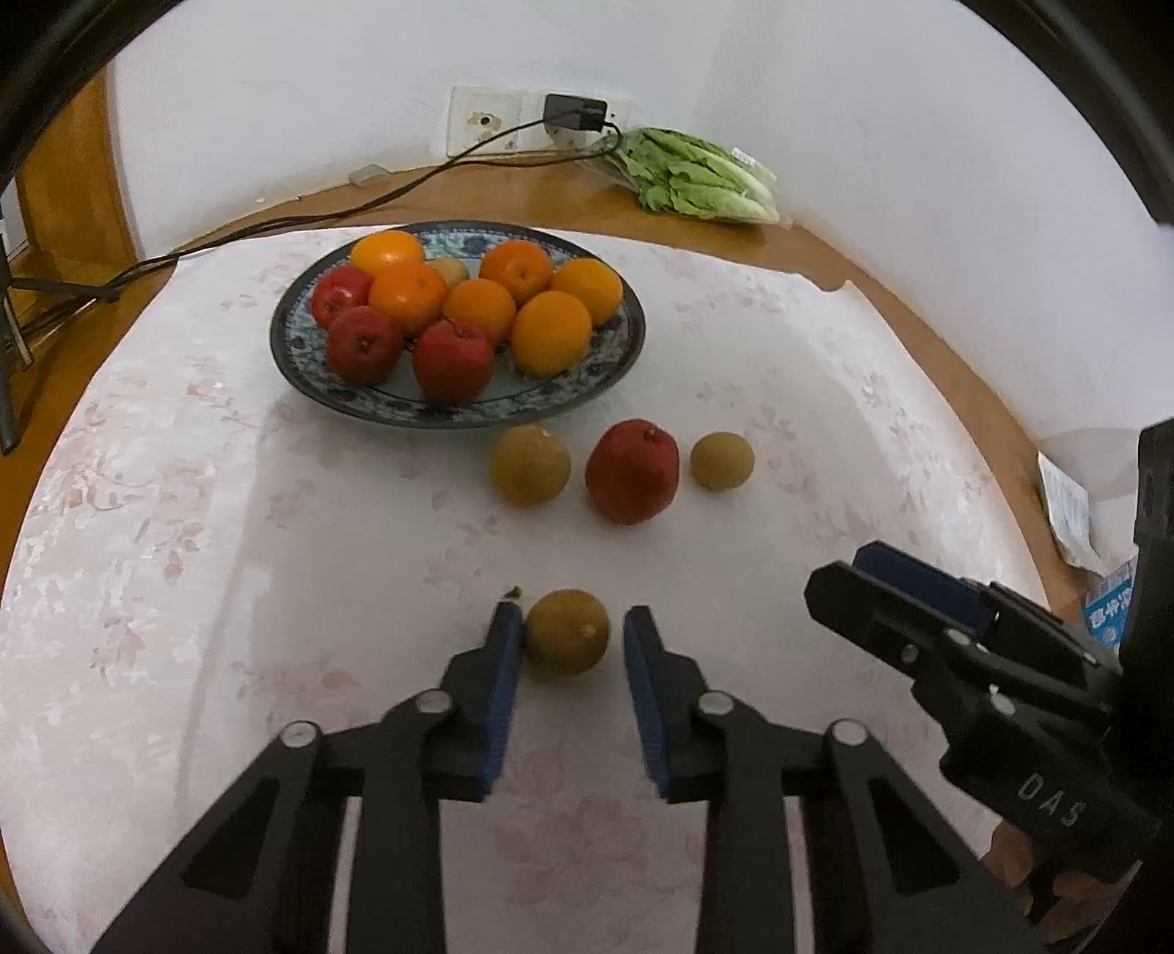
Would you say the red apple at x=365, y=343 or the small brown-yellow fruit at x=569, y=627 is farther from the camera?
The red apple.

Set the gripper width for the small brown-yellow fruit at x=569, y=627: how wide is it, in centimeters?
Roughly 2.2 centimeters.

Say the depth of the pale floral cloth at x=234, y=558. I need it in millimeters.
Roughly 120 millimeters.

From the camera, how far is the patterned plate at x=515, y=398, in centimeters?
Roughly 17.2 centimeters.

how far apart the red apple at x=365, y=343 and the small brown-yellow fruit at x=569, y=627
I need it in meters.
Roughly 0.120 meters.

